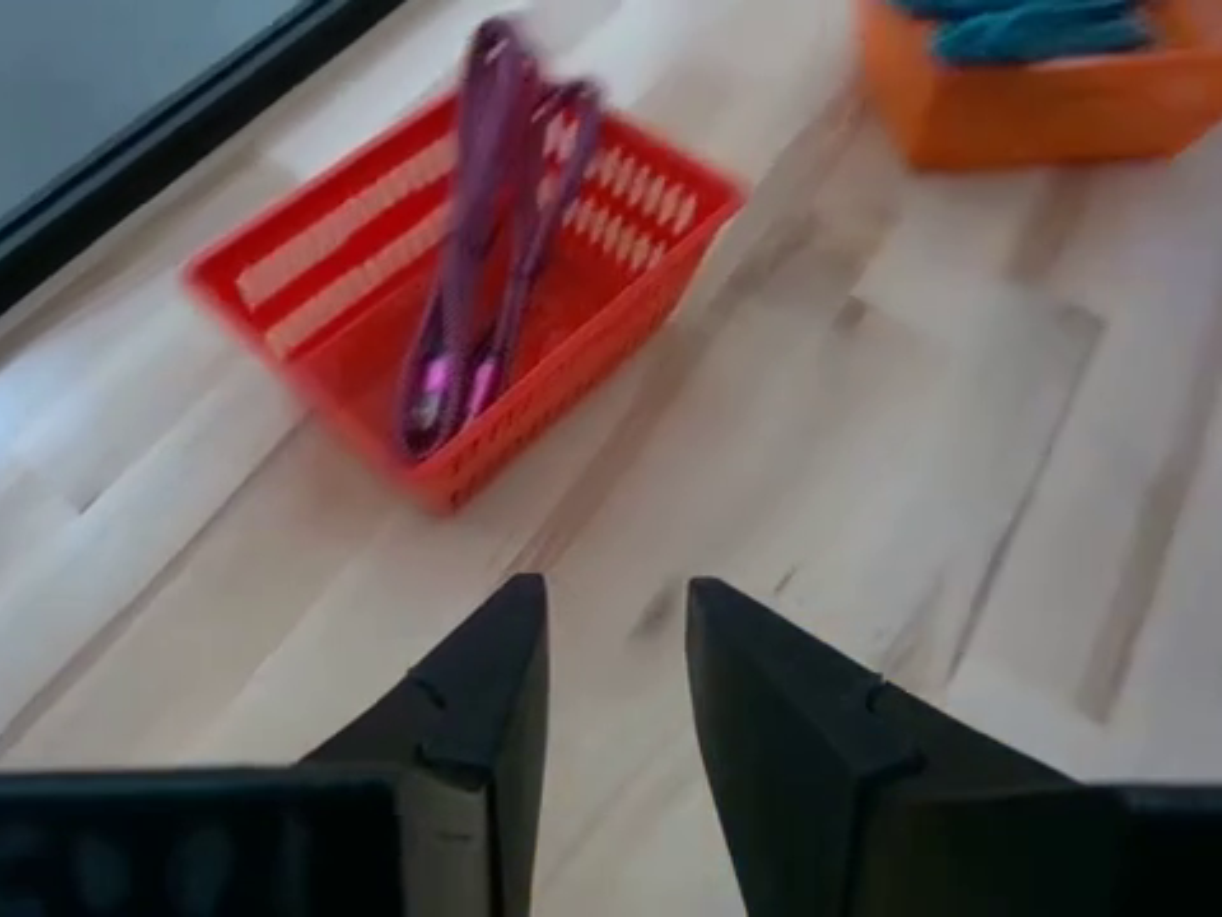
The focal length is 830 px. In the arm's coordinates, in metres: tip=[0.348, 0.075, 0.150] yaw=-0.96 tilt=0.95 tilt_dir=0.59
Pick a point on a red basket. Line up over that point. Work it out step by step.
Red basket: at (487, 281)
Where the gripper would land: (568, 827)
Gap right in the image ≈ -0.028 m
Gap up in the image ≈ 0.165 m
Image right, in the arm's axes = (cos(yaw), sin(yaw)) = (cos(-0.96), sin(-0.96)) = (0.574, -0.819)
Image up, in the arm's axes = (-sin(yaw), cos(yaw)) = (0.819, 0.574)
Move = gap right · image right + gap up · image up = -0.028 · (0.574, -0.819) + 0.165 · (0.819, 0.574) = (0.119, 0.118) m
Goal = tip + move = (0.348, 0.075) + (0.119, 0.118) = (0.467, 0.193) m
Distance to move = √(0.119² + 0.118²) = 0.168 m
Lined up before moving (within 0.02 m)? 0.168 ≥ 0.02, so no
